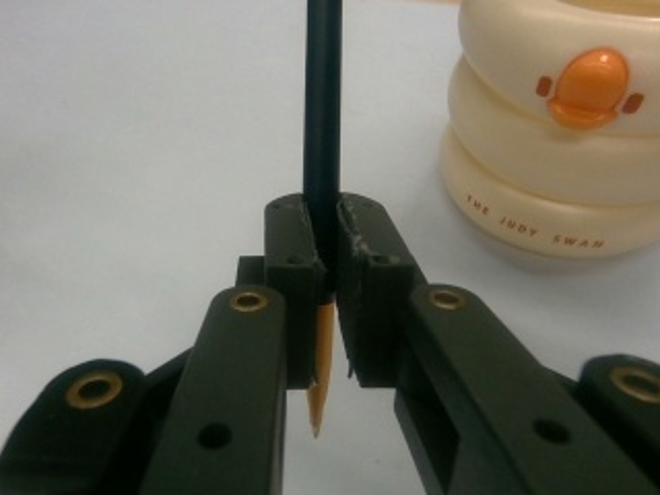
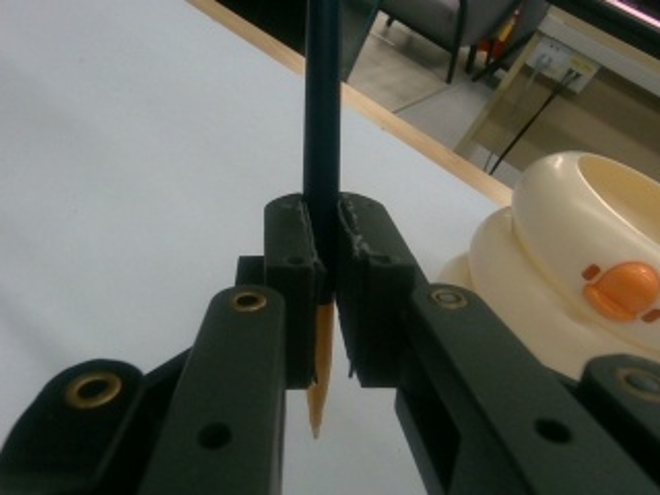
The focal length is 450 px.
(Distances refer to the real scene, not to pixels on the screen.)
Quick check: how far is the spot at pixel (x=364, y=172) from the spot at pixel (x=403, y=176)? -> 0.036 metres.
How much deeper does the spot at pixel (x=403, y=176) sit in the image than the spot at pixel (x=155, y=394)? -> 0.285 metres.
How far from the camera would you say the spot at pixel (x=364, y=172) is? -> 0.327 metres.
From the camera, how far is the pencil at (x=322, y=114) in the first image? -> 0.091 metres.
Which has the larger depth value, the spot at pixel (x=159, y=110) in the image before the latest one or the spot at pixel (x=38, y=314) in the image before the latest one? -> The spot at pixel (x=159, y=110) in the image before the latest one.
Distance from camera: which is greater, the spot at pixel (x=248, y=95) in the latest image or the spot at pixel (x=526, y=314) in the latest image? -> The spot at pixel (x=248, y=95) in the latest image.
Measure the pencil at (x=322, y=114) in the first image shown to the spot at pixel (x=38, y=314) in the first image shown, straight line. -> 0.186 metres.
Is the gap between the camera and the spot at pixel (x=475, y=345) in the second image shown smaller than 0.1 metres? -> Yes.
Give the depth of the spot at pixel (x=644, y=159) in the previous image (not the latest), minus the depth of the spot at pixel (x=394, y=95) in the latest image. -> -2.412 metres.
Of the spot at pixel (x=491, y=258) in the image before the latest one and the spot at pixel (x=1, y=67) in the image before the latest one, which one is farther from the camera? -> The spot at pixel (x=1, y=67) in the image before the latest one.
